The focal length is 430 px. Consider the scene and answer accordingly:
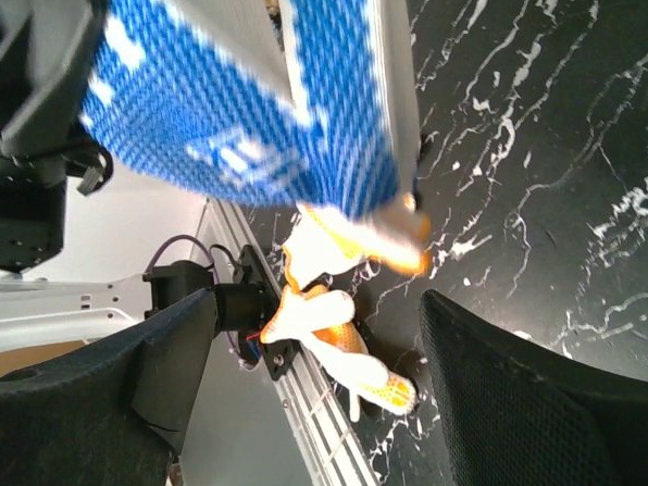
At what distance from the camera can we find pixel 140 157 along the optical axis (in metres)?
0.16

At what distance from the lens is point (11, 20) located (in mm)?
141

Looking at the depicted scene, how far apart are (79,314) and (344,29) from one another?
0.43 metres

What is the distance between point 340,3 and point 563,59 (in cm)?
22.9

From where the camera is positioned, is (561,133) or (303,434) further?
(303,434)

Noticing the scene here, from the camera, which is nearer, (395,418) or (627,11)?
(627,11)

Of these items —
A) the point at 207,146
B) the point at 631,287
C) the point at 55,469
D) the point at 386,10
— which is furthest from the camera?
the point at 631,287

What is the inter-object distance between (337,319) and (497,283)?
0.16 metres

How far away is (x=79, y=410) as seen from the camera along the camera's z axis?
6.6 centimetres

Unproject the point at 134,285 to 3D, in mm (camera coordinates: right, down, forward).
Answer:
(-210, 47, 471)

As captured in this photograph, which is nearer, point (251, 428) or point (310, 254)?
point (310, 254)

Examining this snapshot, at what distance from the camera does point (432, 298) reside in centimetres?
13.4

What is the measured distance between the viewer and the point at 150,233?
2.652 feet

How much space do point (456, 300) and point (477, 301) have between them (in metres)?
0.02

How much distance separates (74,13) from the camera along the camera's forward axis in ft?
0.37

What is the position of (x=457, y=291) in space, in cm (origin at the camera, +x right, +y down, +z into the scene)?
(10.1, 3.7, 32.3)

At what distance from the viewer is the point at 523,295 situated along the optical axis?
27.9cm

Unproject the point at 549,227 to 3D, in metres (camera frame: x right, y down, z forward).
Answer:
(0.143, -0.010, 0.268)

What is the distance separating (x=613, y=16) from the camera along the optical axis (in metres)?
0.25

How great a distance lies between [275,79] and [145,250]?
0.78 metres

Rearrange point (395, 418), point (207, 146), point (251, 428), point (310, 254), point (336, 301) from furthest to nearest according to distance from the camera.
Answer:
point (251, 428) → point (310, 254) → point (336, 301) → point (395, 418) → point (207, 146)

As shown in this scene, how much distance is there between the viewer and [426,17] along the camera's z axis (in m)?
0.37

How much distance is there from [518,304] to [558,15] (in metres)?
0.19
